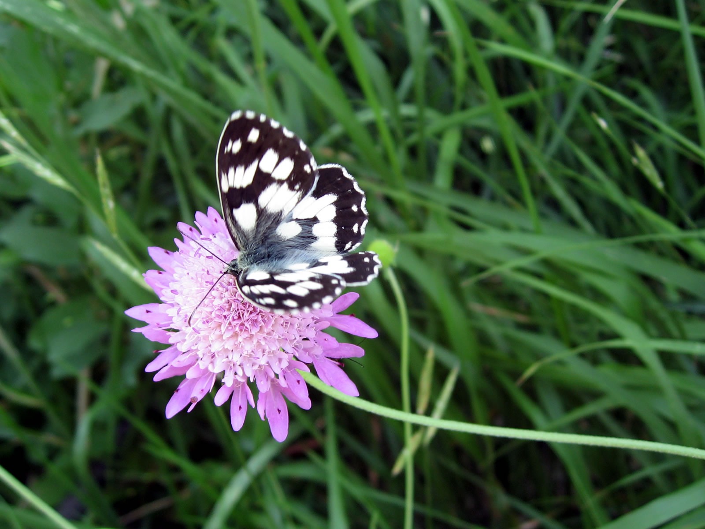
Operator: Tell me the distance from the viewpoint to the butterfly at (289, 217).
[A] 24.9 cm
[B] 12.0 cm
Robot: [B]
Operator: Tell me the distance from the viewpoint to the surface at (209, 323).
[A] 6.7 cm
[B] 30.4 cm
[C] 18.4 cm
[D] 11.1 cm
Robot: [D]
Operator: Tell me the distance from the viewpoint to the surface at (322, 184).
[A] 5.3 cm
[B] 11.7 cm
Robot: [B]
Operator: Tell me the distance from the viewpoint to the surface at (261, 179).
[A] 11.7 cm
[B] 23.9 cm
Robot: [A]
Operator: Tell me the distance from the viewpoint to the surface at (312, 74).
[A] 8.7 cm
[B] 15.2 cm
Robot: [B]
